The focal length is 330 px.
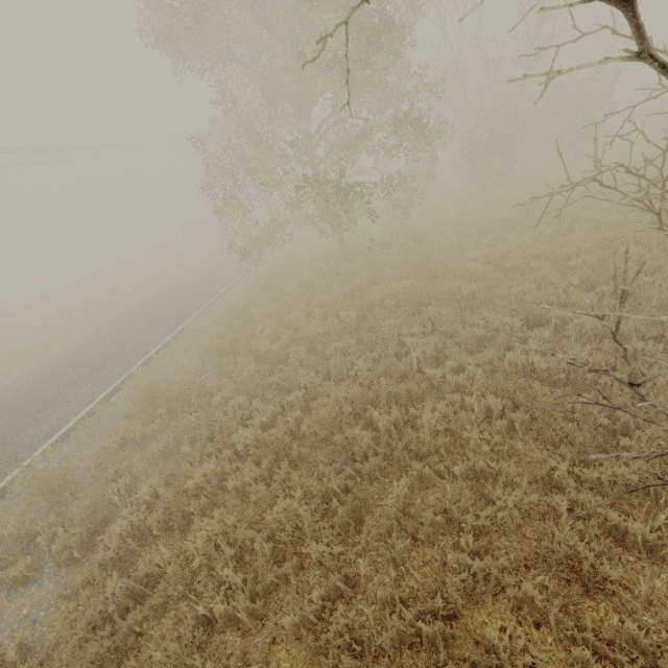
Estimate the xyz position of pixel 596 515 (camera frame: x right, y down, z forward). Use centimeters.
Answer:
(278, 192, 354)

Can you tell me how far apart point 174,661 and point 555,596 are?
400 cm

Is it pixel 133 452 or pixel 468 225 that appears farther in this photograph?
pixel 468 225

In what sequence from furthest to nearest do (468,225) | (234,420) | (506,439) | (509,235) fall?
(468,225), (509,235), (234,420), (506,439)

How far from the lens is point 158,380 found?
9320mm

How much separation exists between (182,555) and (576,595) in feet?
14.2

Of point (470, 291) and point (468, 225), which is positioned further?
point (468, 225)

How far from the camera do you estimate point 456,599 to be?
313cm

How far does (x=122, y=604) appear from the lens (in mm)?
4082

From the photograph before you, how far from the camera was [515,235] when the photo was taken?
37.3 feet

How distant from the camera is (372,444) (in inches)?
202

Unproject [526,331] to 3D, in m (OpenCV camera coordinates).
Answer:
(3.68, -0.05, 6.38)

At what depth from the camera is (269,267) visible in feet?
59.1

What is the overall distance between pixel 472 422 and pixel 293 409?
10.6 feet

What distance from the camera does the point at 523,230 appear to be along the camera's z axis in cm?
1177

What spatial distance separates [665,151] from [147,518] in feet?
25.9

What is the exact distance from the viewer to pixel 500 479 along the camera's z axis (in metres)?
4.04

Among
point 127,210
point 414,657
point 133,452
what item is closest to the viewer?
point 414,657

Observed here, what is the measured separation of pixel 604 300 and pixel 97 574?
9.59 m

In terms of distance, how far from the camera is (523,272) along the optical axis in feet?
30.2

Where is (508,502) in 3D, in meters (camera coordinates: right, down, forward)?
(1.75, 1.68, 3.34)

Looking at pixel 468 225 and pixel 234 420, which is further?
pixel 468 225
